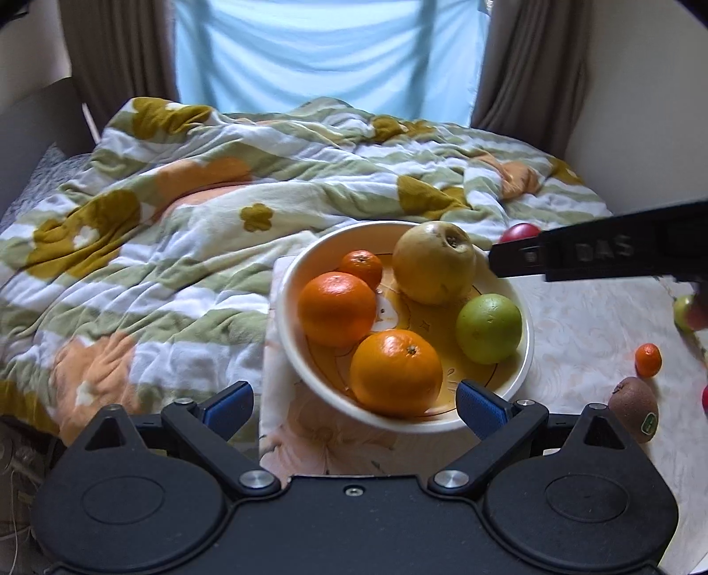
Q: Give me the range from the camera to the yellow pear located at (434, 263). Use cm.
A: 23.8 cm
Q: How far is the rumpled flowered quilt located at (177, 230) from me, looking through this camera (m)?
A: 0.578 m
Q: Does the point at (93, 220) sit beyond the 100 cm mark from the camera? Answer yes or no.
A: no
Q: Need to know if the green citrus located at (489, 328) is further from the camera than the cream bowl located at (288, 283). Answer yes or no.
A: no
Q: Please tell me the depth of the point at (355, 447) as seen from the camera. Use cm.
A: 20.3 cm
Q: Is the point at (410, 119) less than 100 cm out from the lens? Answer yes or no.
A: no
